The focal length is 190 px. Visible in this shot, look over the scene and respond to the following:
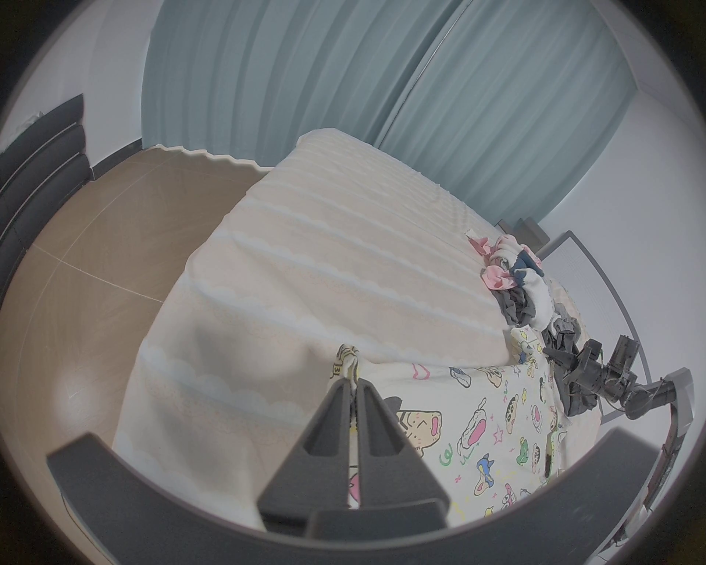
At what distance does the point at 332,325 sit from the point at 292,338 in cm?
4.1

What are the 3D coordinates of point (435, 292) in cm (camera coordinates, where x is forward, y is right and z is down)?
(29.0, 13.3, 1.7)

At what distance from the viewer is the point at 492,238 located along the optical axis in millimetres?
786

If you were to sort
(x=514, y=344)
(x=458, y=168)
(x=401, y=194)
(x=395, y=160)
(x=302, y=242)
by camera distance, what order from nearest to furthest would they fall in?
1. (x=302, y=242)
2. (x=514, y=344)
3. (x=401, y=194)
4. (x=395, y=160)
5. (x=458, y=168)

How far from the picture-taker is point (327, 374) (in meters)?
0.150

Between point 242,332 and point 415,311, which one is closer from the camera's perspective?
point 242,332

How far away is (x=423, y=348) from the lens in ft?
0.695

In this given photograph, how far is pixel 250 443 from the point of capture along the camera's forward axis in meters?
0.097

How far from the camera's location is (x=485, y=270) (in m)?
0.429

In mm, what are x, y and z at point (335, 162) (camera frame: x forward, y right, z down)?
(466, -44, -325)

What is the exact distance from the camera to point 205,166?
0.913 metres

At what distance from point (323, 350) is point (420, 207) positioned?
50.2cm

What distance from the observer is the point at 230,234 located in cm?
20.2

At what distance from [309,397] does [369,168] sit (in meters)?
0.613

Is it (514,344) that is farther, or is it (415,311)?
(514,344)

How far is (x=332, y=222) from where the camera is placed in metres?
0.287

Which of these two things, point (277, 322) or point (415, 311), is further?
point (415, 311)

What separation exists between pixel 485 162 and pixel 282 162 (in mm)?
1367

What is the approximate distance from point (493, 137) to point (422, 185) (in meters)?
0.845

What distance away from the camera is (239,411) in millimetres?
107

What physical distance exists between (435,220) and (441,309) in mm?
330

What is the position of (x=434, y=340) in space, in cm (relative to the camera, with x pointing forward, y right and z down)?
(22.8, 10.6, 7.5)

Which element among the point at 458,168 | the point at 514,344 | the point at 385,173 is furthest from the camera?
the point at 458,168
